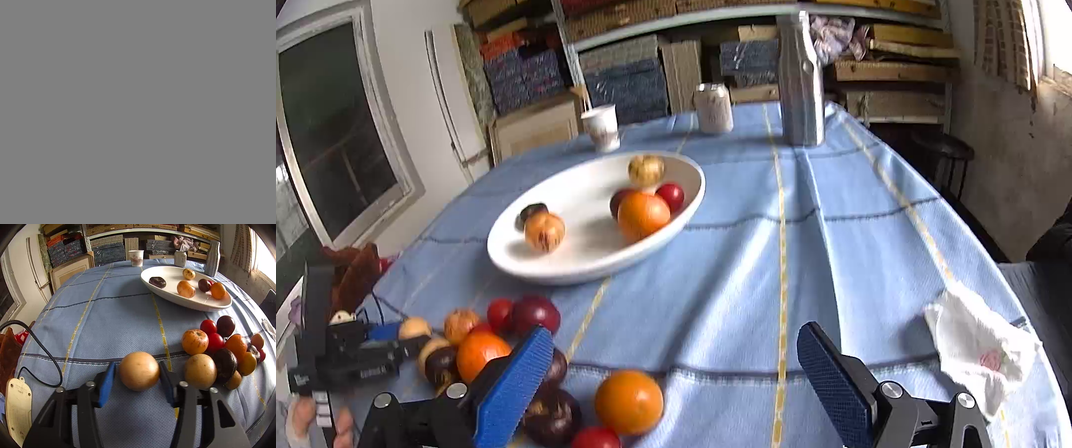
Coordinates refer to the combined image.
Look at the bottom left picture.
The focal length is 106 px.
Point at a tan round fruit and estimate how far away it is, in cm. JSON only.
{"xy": [139, 371], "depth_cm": 9.7}
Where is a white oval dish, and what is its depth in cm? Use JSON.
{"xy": [203, 305], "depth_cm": 14.9}
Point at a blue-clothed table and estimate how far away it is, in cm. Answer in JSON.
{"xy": [106, 320], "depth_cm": 19.0}
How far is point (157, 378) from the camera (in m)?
0.100
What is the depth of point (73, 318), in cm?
20.5
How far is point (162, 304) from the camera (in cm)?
21.1
